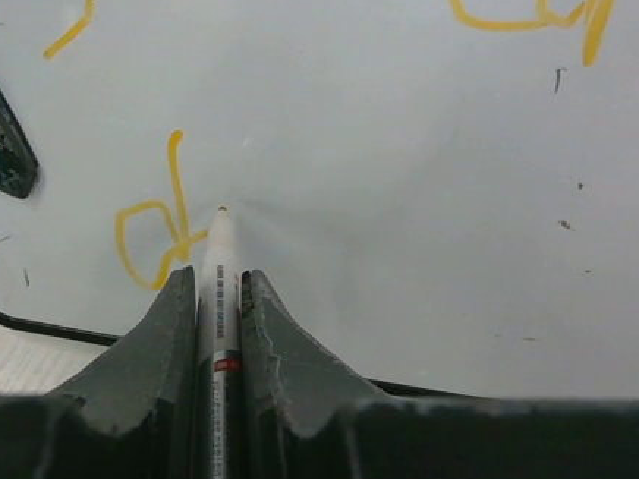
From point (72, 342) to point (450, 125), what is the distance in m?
0.18

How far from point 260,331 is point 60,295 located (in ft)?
0.56

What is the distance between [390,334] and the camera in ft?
0.82

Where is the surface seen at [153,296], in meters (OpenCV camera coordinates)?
(-0.066, 0.022, 0.244)

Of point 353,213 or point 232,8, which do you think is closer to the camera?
point 232,8

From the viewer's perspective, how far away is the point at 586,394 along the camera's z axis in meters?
0.26

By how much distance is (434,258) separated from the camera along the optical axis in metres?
0.23

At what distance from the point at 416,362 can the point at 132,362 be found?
7.22 inches

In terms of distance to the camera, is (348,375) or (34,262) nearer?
(348,375)

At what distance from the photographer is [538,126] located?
0.21m

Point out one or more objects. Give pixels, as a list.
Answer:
- white marker (219, 245)

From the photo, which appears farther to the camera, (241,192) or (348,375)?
(241,192)

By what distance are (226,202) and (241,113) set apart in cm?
3.4

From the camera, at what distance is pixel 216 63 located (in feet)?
0.65

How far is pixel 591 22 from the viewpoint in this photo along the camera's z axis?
0.19 m

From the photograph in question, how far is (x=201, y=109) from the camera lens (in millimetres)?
205

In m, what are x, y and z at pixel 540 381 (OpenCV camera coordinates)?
(0.083, 0.054, 0.261)

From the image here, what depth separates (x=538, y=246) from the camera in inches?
9.09
